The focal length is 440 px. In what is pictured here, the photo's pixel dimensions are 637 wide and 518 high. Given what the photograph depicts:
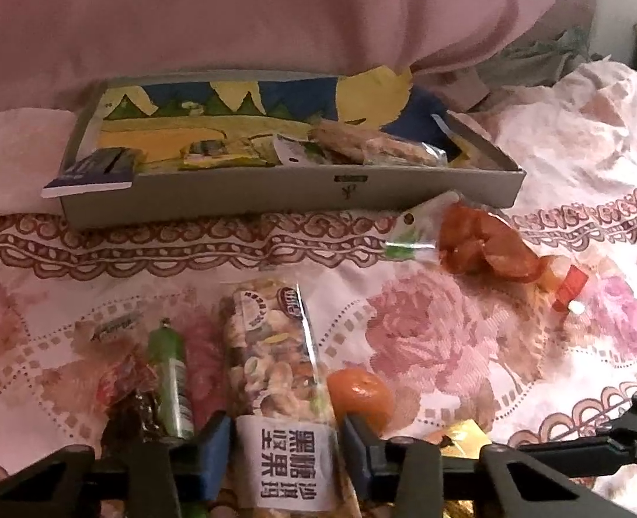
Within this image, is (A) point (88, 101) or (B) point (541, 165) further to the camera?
(B) point (541, 165)

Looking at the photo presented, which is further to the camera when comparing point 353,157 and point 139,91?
point 139,91

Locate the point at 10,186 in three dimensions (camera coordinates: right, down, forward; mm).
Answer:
(-215, -60, 249)

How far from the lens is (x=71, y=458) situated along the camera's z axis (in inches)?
3.08

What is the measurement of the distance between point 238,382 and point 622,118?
0.651 meters

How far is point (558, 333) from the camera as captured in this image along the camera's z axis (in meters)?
0.250

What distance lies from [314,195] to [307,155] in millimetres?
71

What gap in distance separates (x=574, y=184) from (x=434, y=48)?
251mm

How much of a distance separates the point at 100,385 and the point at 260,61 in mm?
441

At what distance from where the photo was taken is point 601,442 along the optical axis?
0.145 metres

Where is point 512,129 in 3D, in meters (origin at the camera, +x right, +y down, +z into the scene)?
(0.224, -0.154, 0.453)

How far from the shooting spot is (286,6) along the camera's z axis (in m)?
0.481

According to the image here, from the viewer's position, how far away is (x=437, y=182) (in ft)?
1.015

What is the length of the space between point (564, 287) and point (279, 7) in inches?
17.80

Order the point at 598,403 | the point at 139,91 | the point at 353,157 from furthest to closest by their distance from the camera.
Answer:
1. the point at 139,91
2. the point at 353,157
3. the point at 598,403

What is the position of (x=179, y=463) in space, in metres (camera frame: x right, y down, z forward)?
(-0.034, 0.050, 0.095)

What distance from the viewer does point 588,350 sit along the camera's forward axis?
23.5 centimetres

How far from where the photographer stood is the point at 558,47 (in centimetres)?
72.7

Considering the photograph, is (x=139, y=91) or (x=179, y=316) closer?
(x=179, y=316)

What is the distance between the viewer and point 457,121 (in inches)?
16.65

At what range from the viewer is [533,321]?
0.255 m

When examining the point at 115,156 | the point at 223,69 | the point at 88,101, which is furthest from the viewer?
the point at 223,69

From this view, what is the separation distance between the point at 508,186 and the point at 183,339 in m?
0.283
